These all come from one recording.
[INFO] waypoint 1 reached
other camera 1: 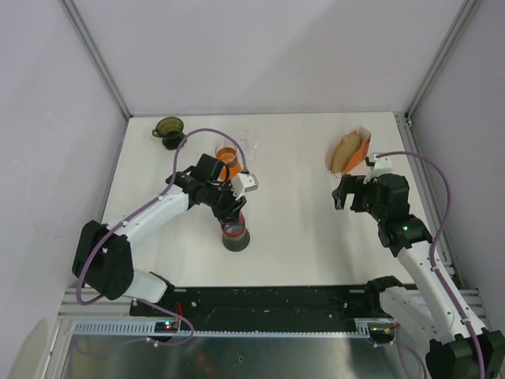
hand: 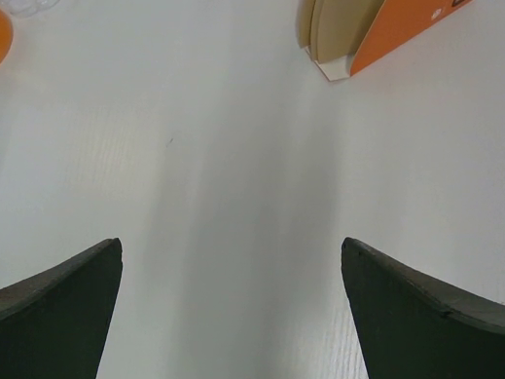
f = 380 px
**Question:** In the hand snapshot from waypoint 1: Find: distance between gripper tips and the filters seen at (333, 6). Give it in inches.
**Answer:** 9.5

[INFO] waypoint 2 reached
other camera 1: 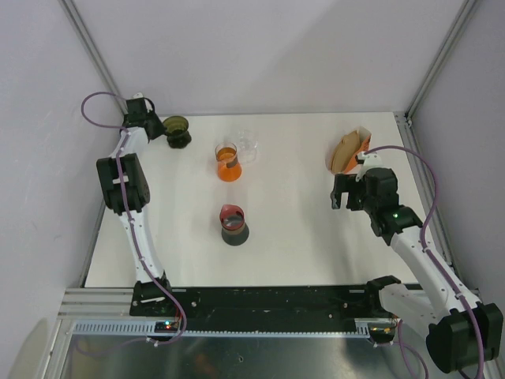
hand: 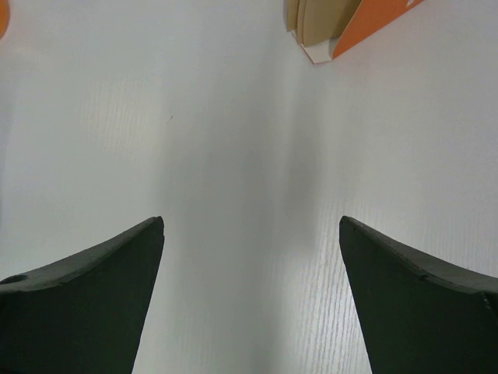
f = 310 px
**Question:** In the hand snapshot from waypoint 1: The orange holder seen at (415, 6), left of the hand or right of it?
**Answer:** right

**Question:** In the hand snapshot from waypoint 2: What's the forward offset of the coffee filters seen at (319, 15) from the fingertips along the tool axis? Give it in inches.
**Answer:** 8.2

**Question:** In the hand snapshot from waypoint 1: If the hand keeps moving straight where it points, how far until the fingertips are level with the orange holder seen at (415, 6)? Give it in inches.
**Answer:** 8.1

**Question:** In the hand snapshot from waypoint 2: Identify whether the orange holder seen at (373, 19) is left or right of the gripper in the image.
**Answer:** right

